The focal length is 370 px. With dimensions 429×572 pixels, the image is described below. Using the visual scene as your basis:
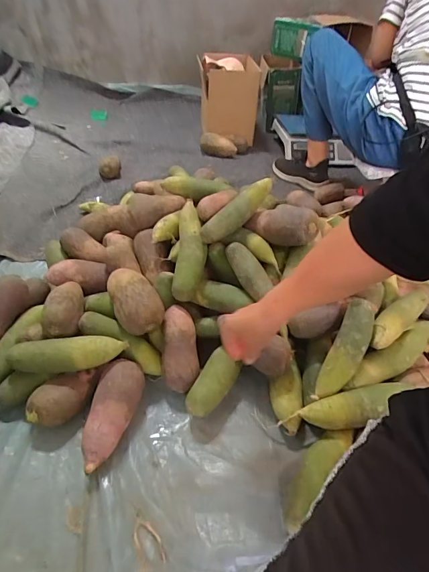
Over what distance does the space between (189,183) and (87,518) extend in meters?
0.697

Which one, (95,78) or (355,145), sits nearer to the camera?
(355,145)

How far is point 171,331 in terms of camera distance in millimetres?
707

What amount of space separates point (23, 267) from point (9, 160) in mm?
687

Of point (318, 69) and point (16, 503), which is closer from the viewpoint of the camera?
point (16, 503)

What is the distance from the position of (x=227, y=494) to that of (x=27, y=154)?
1.431m

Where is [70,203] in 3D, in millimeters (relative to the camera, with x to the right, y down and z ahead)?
(-465, -264, 1198)

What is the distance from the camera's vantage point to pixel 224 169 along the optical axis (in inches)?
59.04

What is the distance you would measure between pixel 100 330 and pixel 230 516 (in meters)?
0.380

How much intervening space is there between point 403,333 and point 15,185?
1.251m

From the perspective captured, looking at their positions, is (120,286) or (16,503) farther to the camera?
(120,286)

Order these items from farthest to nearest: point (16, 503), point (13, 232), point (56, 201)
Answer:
1. point (56, 201)
2. point (13, 232)
3. point (16, 503)

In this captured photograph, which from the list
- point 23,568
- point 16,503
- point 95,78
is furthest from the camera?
point 95,78

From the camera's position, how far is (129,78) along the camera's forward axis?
85.55 inches

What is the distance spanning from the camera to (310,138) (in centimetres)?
130.2

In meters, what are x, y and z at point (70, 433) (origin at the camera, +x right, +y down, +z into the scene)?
(-0.253, 0.259, 0.653)

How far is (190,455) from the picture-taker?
629 millimetres

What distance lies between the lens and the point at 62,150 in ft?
4.991

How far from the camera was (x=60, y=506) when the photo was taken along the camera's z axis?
564 mm

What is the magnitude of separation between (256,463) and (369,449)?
1.165ft

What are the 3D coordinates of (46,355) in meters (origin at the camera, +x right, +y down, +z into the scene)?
(-0.289, 0.120, 0.642)

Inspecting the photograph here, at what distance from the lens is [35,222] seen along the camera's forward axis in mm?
1120

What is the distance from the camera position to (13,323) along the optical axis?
762 millimetres
